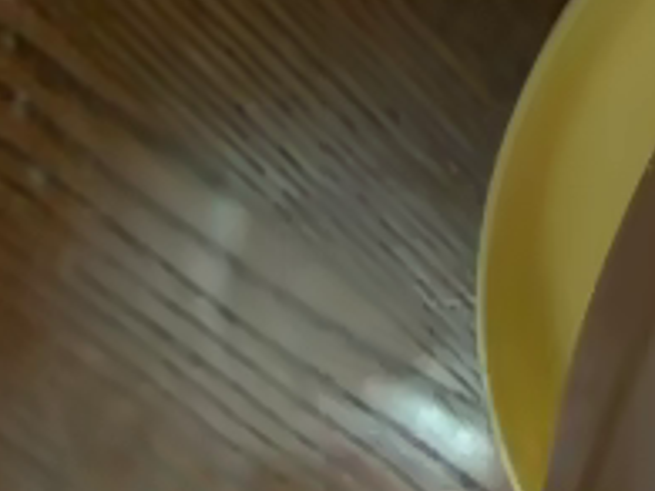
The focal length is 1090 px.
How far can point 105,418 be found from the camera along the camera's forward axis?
0.787 feet

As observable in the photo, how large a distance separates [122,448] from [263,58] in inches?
3.63

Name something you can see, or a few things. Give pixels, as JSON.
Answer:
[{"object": "yellow-green plate", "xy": [623, 163]}]

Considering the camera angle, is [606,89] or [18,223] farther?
[18,223]

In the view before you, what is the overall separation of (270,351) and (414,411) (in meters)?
0.031

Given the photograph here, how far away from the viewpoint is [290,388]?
8.82 inches

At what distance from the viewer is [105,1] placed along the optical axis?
7.91 inches

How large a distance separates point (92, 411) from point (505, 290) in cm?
9.9

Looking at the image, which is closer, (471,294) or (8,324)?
(471,294)

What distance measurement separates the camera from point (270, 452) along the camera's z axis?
23.2cm

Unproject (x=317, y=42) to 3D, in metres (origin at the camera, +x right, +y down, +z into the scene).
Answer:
(-0.001, -0.036, 0.193)

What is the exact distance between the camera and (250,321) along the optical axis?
220 millimetres

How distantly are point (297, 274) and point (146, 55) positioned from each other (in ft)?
0.159

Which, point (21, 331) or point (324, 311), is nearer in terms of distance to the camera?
point (324, 311)

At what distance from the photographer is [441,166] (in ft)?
0.642

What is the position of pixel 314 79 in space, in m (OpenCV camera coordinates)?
(-0.002, -0.029, 0.195)

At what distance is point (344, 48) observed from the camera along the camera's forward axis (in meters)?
0.192

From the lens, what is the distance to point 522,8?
0.589 ft
